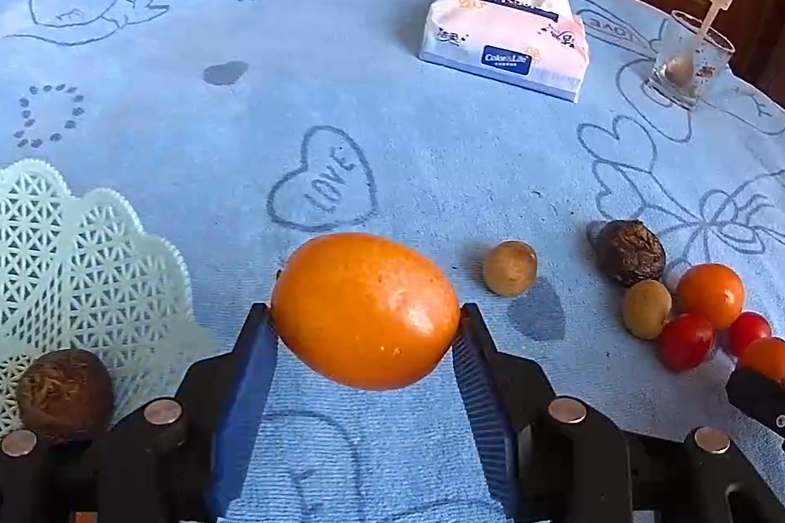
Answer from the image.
Edge to edge, the oval orange fruit at x=364, y=307 spans 4.2 cm.
Between the oval orange fruit at x=364, y=307 and the tissue pack at x=517, y=33, the one lying at greater depth is the tissue pack.
